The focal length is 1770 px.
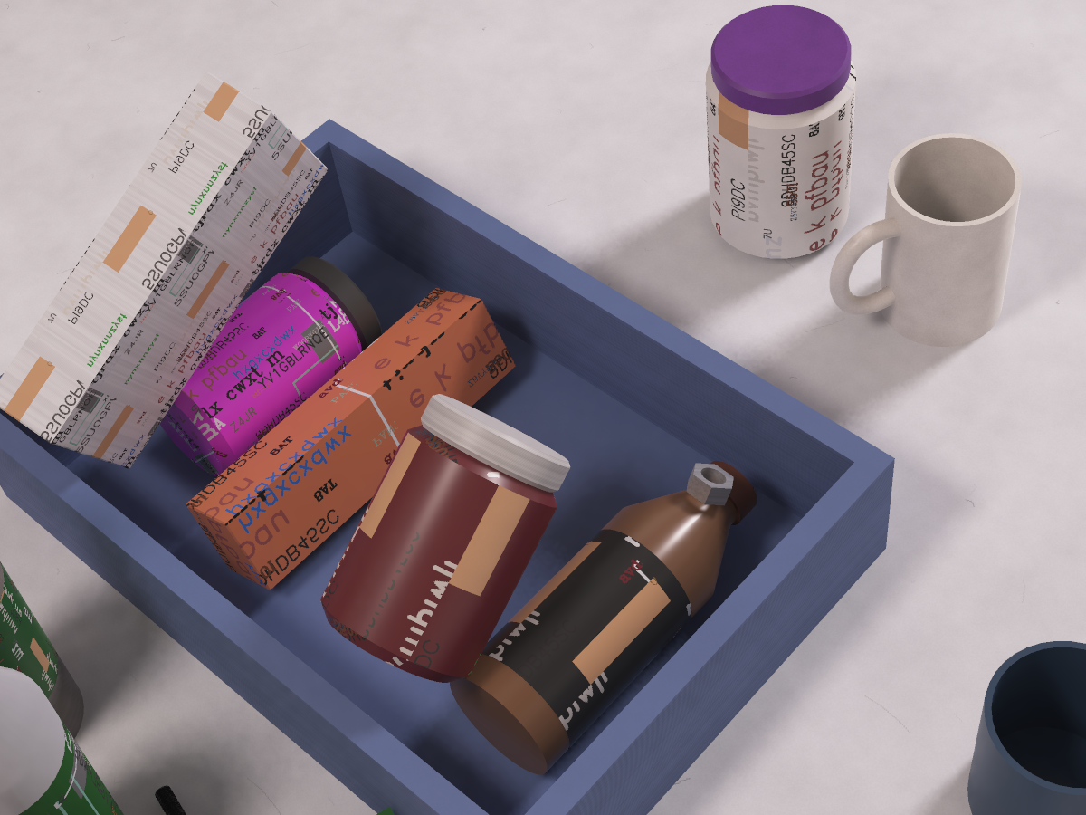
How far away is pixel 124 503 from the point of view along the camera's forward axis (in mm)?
929

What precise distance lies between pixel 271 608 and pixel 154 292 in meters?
0.175

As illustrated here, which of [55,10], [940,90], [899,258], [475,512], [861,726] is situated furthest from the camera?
[55,10]

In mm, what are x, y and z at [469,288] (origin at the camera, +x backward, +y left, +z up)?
(-975, 41, 65)

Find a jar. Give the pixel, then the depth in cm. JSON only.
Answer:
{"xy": [270, 361], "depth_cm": 89.9}

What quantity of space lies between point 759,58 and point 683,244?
0.433 feet

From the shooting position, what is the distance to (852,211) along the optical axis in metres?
1.009

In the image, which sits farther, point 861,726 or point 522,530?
point 861,726

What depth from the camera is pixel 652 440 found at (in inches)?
36.22

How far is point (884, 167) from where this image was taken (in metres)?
1.028

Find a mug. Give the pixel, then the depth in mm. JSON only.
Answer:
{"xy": [935, 257], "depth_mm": 891}

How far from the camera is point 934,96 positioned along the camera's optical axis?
3.478 feet

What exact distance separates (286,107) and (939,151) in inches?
16.48

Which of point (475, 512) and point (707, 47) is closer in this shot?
point (475, 512)

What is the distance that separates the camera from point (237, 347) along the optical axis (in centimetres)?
89.8

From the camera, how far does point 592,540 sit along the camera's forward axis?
82.8 centimetres

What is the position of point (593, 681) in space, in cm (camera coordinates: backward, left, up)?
(-78.5, -2.2, -12.1)

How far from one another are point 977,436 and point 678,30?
35.8cm

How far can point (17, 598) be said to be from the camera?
2.572 ft
